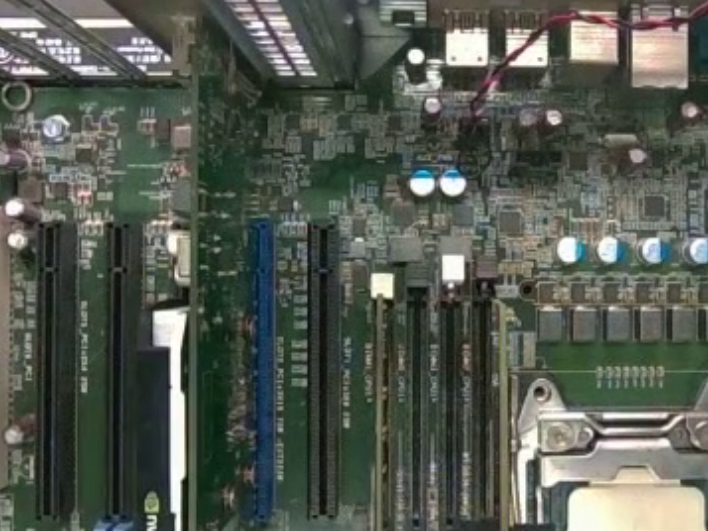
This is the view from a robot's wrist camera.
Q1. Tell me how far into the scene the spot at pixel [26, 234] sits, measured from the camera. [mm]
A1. Approximately 248 mm

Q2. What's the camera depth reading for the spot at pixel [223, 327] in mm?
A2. Approximately 200 mm

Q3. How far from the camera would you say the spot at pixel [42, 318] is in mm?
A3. Approximately 247 mm

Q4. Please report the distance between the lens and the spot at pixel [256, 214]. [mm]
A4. Approximately 248 mm

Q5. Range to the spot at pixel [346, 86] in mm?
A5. Approximately 247 mm

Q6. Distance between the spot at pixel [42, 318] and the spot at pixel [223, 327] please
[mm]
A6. Approximately 76 mm

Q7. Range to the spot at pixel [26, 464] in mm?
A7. Approximately 255 mm

